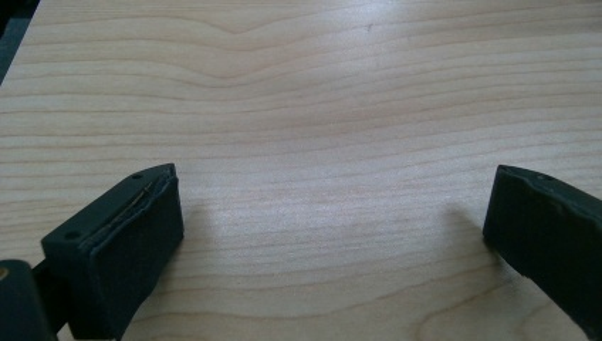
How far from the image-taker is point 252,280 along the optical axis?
9.2 cm

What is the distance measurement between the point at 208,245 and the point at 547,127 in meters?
0.13

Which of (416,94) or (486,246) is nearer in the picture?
(486,246)

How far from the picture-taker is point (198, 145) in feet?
0.36

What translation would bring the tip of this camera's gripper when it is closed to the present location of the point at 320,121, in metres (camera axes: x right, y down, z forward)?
(-0.003, -0.025, 0.003)

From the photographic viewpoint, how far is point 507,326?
0.09m

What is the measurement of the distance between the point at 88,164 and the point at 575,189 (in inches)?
5.56

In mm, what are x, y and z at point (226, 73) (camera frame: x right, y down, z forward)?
(-30, -39, 125)

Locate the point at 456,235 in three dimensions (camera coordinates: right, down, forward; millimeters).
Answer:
(50, 21, 97)

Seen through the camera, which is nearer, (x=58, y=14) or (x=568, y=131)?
(x=568, y=131)

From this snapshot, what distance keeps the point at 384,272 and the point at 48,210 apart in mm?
110

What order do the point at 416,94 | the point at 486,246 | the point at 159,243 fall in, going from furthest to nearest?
the point at 416,94 → the point at 486,246 → the point at 159,243

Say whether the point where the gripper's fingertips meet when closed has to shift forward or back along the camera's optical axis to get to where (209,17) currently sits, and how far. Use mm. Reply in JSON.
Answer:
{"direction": "forward", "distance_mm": 25}

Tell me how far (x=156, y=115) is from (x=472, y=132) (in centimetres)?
11.8

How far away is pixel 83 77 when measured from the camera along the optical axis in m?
0.12

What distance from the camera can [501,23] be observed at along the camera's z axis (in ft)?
0.45

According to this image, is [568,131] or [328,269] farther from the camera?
[568,131]

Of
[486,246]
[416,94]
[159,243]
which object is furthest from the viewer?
[416,94]

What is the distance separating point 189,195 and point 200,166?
0.01 metres

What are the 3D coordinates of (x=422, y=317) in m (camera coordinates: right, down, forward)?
(0.035, 0.042, 0.087)

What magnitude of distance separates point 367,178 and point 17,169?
0.12 m

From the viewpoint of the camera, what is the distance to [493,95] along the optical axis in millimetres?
120

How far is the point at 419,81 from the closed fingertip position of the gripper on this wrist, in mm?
57

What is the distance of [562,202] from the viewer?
0.06m

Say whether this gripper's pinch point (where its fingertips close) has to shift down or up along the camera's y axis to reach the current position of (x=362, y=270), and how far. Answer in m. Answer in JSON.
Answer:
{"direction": "down", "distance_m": 0.024}

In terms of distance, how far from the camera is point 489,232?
3.60 inches

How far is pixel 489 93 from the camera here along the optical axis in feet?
0.40
